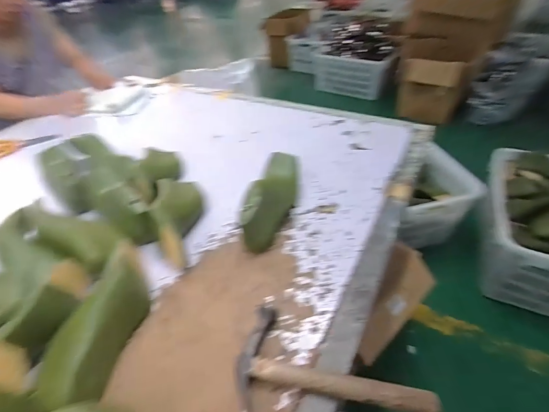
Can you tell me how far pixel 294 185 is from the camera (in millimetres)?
625

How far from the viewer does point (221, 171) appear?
1008 mm

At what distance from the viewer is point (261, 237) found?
0.511 m

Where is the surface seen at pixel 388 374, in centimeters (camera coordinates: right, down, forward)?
(42.8, 63.3, 116.2)

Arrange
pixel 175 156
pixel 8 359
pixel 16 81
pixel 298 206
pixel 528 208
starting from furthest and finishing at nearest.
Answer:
1. pixel 528 208
2. pixel 16 81
3. pixel 175 156
4. pixel 298 206
5. pixel 8 359

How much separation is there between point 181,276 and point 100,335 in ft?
0.470

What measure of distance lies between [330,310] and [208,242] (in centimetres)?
24.6

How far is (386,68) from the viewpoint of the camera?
89.90 inches

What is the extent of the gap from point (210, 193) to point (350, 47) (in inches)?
83.97

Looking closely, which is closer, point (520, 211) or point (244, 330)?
point (244, 330)

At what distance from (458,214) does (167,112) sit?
123.0 centimetres

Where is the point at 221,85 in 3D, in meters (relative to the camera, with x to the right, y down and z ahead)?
(-0.199, -0.454, 1.136)

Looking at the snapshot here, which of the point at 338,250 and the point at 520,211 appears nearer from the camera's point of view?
the point at 338,250

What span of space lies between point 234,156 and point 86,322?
0.684 metres

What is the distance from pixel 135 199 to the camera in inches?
20.82

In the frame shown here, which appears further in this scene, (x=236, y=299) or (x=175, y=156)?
(x=175, y=156)

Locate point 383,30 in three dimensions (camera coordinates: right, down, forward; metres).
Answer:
(0.841, -1.351, 2.346)

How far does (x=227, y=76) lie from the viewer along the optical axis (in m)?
1.184

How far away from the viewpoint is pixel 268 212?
51.2 centimetres

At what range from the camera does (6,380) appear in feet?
1.142

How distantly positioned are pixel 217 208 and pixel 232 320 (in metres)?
0.602

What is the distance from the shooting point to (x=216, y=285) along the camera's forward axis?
48.5 centimetres

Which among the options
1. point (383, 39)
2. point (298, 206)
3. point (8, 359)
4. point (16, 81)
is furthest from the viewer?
point (383, 39)
